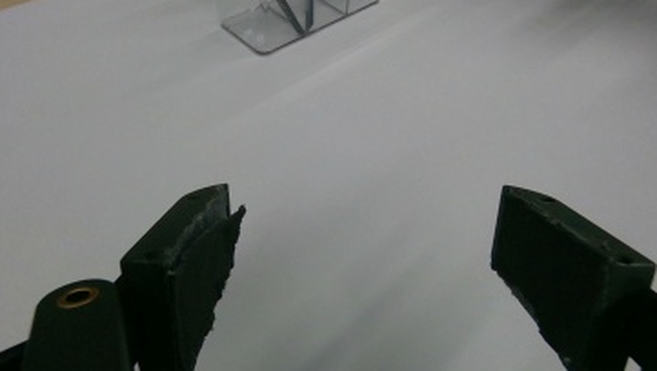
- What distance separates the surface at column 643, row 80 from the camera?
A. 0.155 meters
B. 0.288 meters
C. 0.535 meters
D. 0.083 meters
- B.
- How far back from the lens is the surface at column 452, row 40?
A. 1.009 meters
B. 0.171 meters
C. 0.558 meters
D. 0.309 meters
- D.
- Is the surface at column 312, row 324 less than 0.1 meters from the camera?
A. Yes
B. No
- B.
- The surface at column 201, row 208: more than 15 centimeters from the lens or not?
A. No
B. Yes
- A.
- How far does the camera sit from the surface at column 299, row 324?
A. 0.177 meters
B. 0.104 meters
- A.
